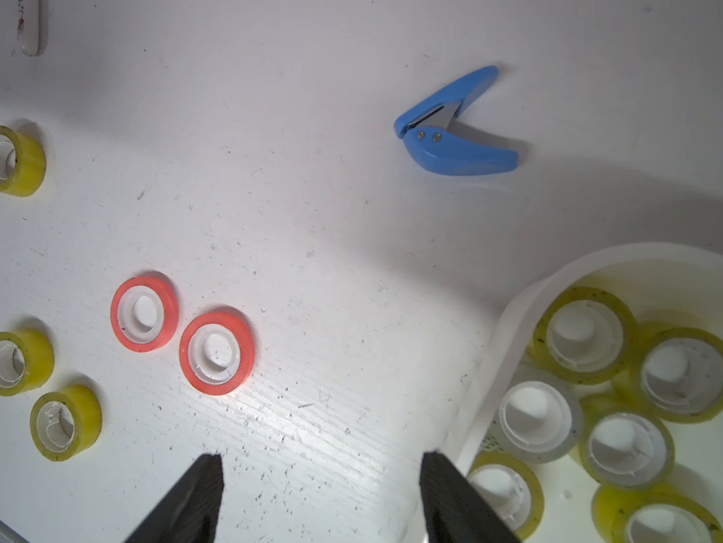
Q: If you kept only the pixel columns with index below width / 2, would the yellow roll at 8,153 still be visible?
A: yes
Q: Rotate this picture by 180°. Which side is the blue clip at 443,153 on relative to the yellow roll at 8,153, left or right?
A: left
